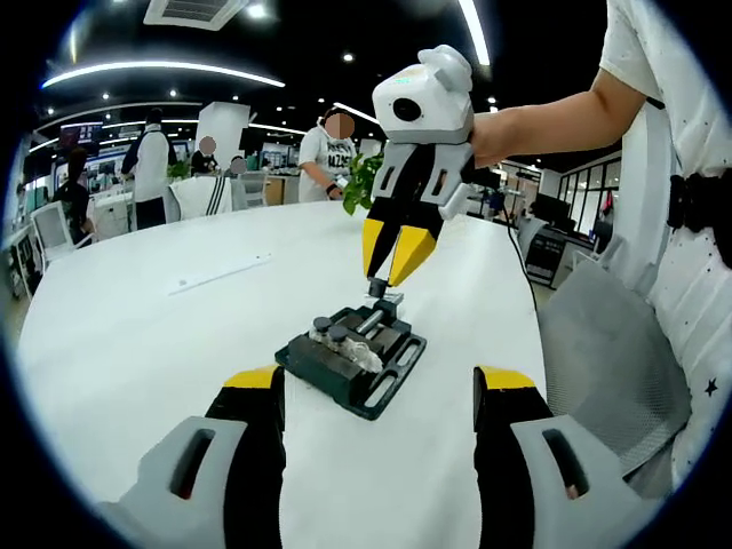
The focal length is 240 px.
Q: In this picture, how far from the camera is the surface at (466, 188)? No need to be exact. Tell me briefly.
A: The camera is 178 mm from the surface at (466, 188).
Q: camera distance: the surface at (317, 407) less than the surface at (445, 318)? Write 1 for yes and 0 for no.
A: 1
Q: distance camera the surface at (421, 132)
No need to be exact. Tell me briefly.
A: Estimated at 180 mm.
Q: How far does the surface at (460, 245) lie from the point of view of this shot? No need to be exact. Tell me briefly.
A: It's roughly 934 mm from the lens.
